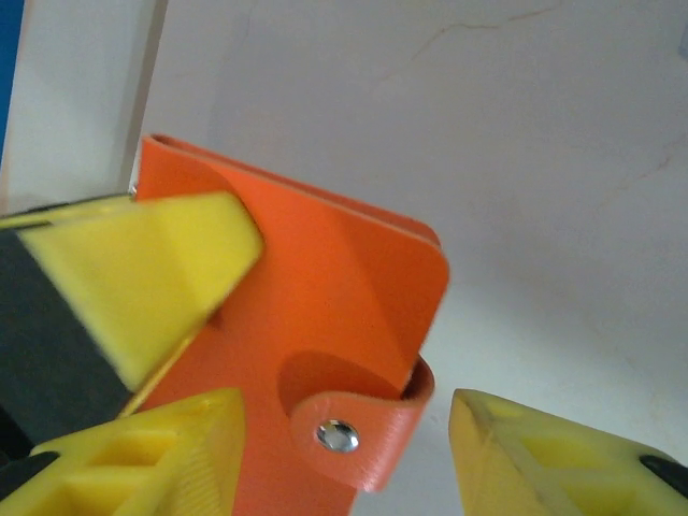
the point at column 578, row 440 distance to camera: 70 mm
depth reading for the point at column 44, row 429: 86 mm
estimated depth of the point at column 409, row 167: 290 mm
farthest of the point at column 384, row 267 and the point at column 655, row 229: the point at column 655, row 229
straight-line distance the point at column 409, row 167 to the point at column 384, row 267: 217 mm
the point at column 214, row 398 z-depth: 84 mm
